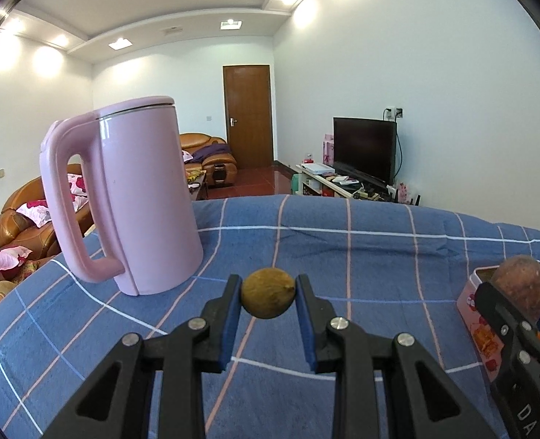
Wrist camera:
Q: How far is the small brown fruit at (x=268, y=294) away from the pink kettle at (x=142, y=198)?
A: 0.168 metres
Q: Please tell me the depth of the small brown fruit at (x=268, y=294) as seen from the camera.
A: 0.102 metres
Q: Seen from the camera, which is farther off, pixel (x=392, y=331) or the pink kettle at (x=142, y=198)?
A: the pink kettle at (x=142, y=198)
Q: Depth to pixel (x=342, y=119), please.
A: 1.762 metres
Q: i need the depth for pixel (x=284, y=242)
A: 0.285 metres
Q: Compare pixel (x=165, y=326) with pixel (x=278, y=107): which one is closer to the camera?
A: pixel (x=165, y=326)
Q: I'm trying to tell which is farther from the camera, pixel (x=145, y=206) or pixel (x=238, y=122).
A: pixel (x=238, y=122)
